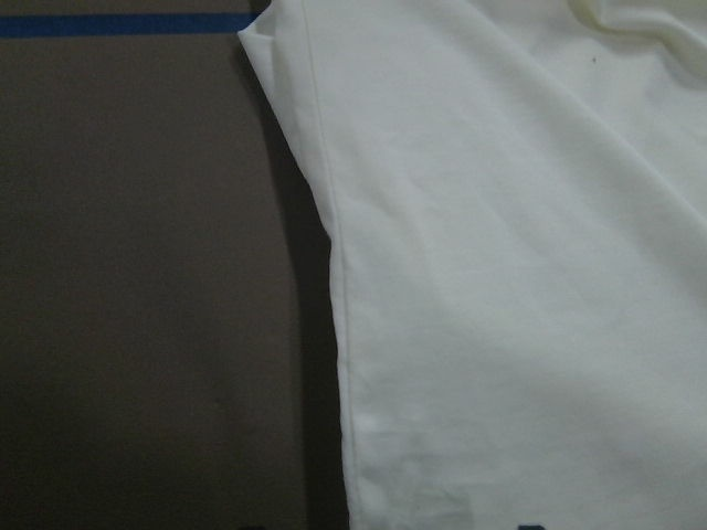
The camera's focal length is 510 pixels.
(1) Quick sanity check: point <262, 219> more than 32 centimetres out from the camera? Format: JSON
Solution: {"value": false}
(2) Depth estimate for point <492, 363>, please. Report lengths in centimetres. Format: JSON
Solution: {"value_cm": 18.8}
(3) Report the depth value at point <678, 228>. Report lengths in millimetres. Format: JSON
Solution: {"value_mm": 219}
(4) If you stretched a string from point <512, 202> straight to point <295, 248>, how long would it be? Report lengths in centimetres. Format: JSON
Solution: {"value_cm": 9.0}
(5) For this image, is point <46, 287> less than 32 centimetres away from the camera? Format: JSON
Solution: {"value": true}
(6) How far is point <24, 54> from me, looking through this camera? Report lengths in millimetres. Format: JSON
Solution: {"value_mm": 196}
